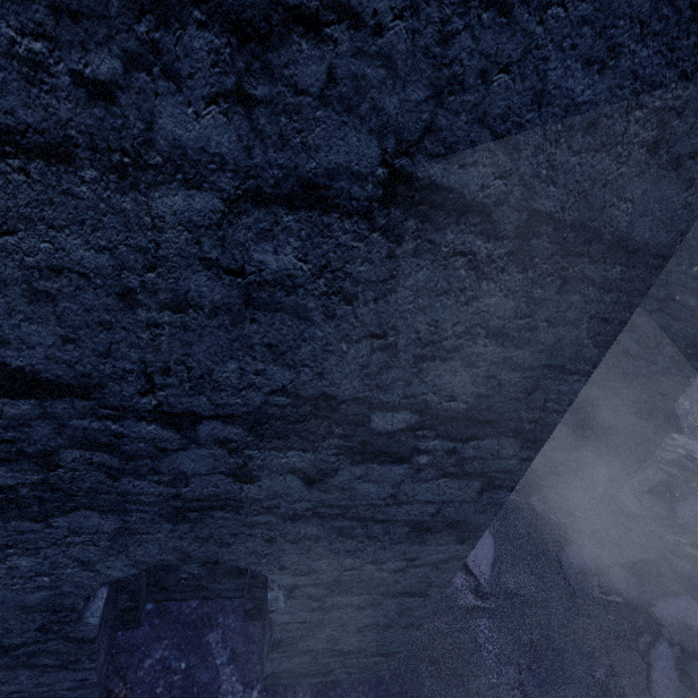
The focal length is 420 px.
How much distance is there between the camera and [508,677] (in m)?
3.72

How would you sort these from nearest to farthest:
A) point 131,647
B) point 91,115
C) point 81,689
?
point 91,115 → point 81,689 → point 131,647

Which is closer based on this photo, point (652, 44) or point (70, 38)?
point (70, 38)

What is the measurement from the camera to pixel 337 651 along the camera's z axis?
11.0 feet

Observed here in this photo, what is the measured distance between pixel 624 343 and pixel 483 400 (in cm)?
361

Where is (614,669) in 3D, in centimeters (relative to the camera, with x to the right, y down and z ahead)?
(267, 323, 397)

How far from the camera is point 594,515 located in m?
5.43

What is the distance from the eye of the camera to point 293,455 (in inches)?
78.2

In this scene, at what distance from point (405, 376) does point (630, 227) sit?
1.03 meters

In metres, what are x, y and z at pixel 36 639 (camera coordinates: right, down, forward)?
(-1.86, 1.74, 2.56)

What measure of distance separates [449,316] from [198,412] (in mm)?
1091

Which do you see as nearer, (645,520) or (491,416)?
(491,416)

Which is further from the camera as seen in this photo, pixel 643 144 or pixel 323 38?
pixel 643 144

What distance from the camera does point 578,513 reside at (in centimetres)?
553

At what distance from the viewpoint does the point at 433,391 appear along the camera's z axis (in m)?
1.88

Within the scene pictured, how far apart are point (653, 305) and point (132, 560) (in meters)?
5.09

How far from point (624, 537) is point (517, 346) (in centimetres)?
513

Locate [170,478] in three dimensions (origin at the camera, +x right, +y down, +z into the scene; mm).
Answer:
(-807, 594, 1954)

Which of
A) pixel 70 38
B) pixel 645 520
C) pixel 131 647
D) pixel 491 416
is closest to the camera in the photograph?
pixel 70 38

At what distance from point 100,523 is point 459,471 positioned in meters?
1.80

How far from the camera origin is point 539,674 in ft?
12.7

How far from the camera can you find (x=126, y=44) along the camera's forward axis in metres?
1.09

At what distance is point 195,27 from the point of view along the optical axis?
109cm
